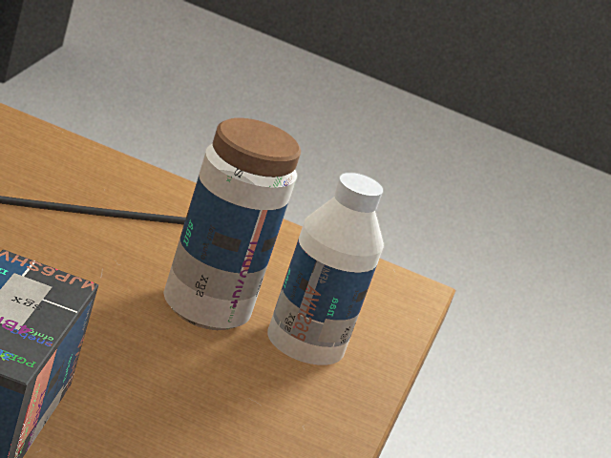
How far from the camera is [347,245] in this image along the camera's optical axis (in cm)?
105.4

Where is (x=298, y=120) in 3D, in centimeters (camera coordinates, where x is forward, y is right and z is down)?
(318.5, -1.4, -21.5)

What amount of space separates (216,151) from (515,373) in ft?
5.17

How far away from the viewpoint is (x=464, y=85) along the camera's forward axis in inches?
136.32

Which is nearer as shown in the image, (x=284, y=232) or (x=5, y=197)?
(x=5, y=197)

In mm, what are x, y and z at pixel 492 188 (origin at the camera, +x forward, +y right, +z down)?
(3176, 370, -80)

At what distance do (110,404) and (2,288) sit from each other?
0.367ft

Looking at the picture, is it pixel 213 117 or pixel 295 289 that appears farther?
pixel 213 117

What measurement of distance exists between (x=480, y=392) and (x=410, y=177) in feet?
2.41

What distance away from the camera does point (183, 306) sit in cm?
108.2

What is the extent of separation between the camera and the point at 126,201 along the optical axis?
1.22 m

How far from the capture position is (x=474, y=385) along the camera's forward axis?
2.47 metres

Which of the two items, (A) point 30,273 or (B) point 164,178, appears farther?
(B) point 164,178

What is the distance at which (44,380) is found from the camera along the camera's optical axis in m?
0.89

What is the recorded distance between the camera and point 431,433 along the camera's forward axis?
231.5 cm

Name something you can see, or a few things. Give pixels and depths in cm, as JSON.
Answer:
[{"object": "bottle", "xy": [329, 274], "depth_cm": 106.1}]

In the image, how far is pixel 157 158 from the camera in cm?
284.2

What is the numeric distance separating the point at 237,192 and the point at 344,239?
0.08 metres
